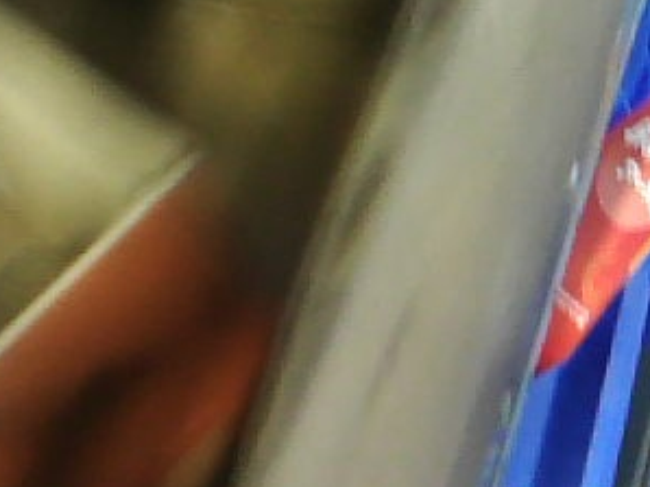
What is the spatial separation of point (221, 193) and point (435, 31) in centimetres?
23.8

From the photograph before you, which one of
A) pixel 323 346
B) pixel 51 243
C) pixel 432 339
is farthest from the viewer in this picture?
pixel 51 243

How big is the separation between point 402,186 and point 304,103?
0.262m

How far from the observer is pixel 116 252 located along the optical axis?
6.96 inches

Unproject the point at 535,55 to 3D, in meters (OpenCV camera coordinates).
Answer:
(0.034, -0.031, 0.176)

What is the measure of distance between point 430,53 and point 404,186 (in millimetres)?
18

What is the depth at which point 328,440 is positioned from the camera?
13.0 centimetres

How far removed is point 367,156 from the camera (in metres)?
0.130

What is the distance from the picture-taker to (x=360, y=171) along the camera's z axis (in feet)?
0.422

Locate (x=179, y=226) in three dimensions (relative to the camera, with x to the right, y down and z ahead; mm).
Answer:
(-25, -3, 190)

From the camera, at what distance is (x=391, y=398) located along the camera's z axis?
148mm

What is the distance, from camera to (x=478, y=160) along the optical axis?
15.9 centimetres

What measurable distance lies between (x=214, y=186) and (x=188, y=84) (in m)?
0.053

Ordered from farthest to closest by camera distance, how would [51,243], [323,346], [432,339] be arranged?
[51,243]
[432,339]
[323,346]

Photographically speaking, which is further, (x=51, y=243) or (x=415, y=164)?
(x=51, y=243)

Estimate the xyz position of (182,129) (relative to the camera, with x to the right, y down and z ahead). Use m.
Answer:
(-0.050, -0.040, 0.392)

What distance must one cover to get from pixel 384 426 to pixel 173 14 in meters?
0.300

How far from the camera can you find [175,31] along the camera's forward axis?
16.40 inches

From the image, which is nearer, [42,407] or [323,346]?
[323,346]

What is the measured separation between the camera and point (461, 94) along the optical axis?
0.144 metres

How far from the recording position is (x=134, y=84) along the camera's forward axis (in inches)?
16.13

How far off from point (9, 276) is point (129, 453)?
19.5 cm

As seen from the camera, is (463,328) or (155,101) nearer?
(463,328)
